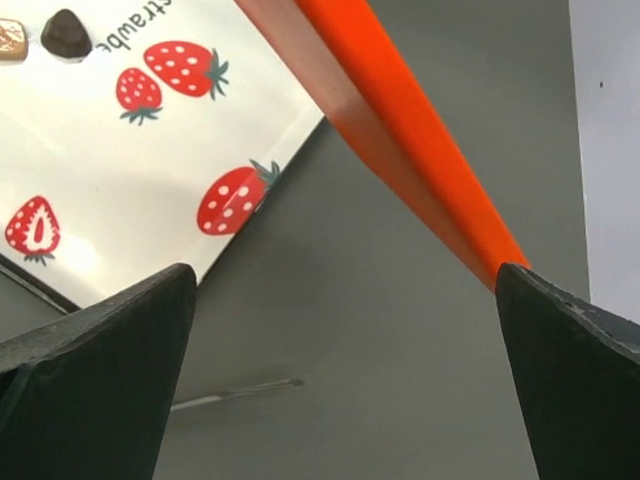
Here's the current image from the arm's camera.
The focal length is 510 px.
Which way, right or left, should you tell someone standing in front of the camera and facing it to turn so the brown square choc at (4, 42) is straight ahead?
Right

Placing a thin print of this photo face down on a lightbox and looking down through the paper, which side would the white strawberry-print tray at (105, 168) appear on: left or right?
Right

